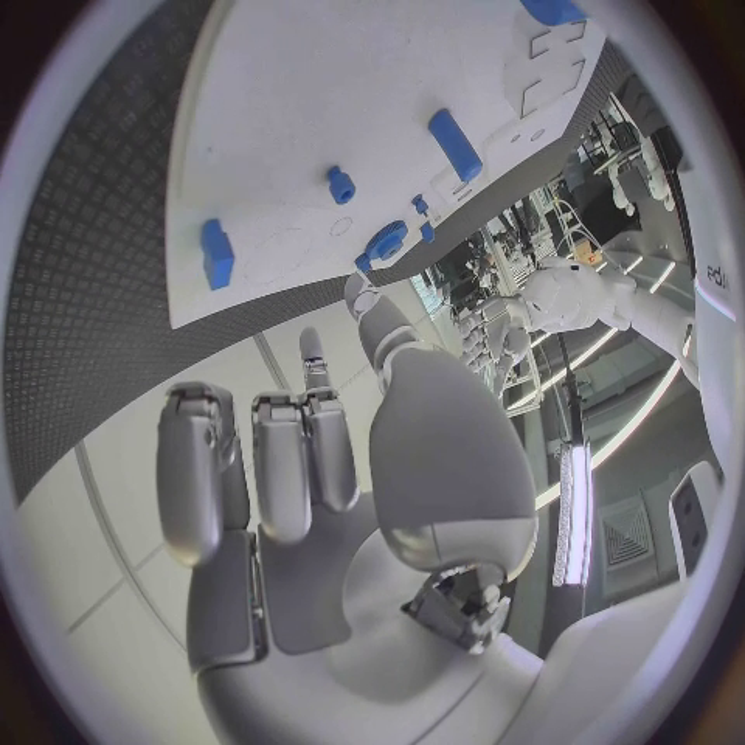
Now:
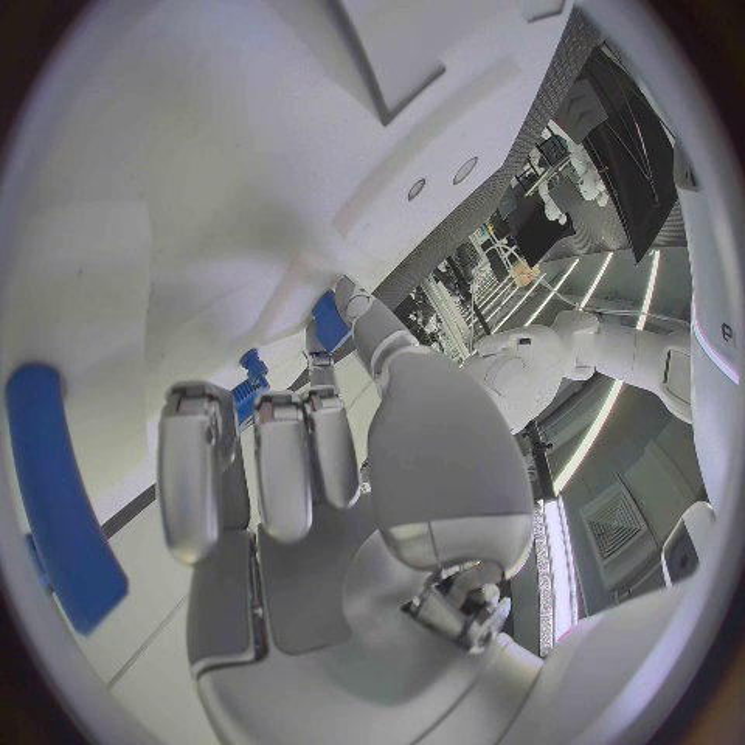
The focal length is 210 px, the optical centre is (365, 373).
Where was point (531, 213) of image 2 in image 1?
[599, 193]
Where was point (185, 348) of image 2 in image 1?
[424, 159]
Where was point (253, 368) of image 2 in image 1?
[419, 202]
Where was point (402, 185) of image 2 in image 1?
[509, 134]
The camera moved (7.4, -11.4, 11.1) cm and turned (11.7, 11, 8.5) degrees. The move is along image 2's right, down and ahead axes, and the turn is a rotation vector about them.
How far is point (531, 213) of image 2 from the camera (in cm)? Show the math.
Match in image 1: (599, 193)
Lens distortion: too large to triangulate
Depth by eye ~ 224.5 cm
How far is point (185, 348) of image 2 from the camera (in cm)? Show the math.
Match in image 1: (424, 159)
Lens distortion: too large to triangulate
Depth by eye ~ 6.7 cm
